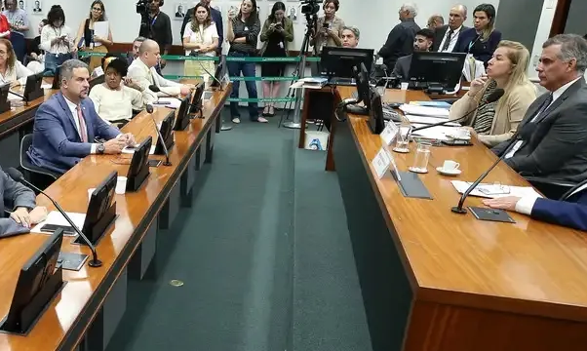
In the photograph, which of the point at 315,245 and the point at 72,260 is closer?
the point at 72,260

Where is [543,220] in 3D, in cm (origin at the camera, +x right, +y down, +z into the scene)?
(101, 20, 273)

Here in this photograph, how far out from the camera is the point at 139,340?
3.02 meters

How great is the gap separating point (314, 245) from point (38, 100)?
3186 mm

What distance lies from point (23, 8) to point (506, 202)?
1040cm

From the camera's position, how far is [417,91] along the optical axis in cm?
623

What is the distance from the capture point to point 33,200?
2793 millimetres

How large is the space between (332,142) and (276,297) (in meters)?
2.70

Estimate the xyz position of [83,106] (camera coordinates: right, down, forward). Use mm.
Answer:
(-1466, -484, 4168)

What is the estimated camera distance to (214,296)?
3.57 m

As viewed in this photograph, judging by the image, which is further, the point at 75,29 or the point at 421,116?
the point at 75,29

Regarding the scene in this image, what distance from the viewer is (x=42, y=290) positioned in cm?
187

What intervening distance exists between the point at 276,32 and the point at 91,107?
4822mm

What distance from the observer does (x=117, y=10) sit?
35.3ft

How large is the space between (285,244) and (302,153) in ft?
7.99

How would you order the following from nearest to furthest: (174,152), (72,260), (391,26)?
(72,260) < (174,152) < (391,26)

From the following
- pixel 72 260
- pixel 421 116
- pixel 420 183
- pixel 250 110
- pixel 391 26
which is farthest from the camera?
pixel 391 26

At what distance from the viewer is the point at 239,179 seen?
19.0 feet

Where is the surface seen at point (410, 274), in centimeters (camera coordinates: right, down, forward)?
(38, 34, 214)

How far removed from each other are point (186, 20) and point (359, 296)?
607cm

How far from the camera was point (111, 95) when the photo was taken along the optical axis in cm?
521

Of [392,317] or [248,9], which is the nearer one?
[392,317]

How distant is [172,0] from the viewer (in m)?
10.7
